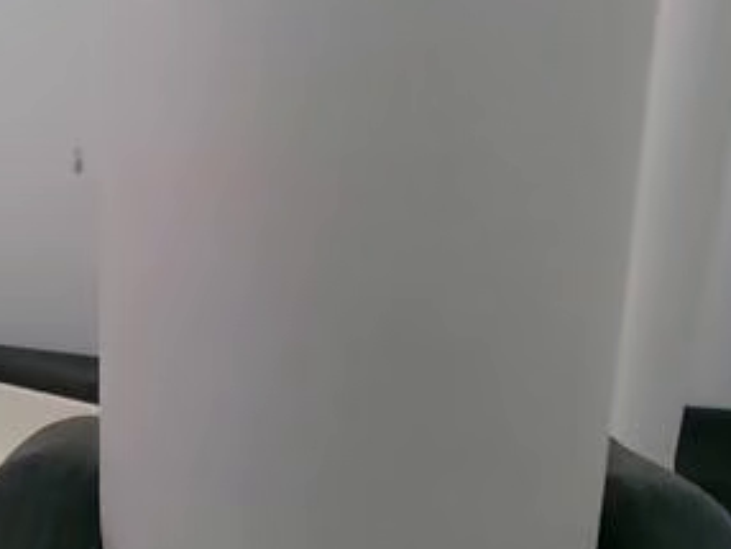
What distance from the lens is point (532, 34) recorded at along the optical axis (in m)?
0.061

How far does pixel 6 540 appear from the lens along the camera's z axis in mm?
62

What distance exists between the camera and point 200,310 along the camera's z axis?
0.059m

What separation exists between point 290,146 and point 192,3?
0.40 inches

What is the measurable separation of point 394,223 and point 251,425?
1.4cm

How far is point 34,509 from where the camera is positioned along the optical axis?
0.212 feet

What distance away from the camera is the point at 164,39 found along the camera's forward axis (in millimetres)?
61

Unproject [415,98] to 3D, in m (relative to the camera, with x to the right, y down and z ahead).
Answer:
(0.003, -0.009, 0.058)

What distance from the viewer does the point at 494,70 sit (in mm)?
60

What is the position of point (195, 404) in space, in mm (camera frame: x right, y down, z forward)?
(-10, 8, 60)

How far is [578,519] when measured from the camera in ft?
0.217

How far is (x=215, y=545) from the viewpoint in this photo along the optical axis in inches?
2.35

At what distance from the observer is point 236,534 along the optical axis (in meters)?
0.059

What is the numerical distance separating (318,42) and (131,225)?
0.052ft

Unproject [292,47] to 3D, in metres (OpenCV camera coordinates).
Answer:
(-0.004, -0.012, 0.058)

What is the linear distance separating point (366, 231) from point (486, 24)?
13 millimetres
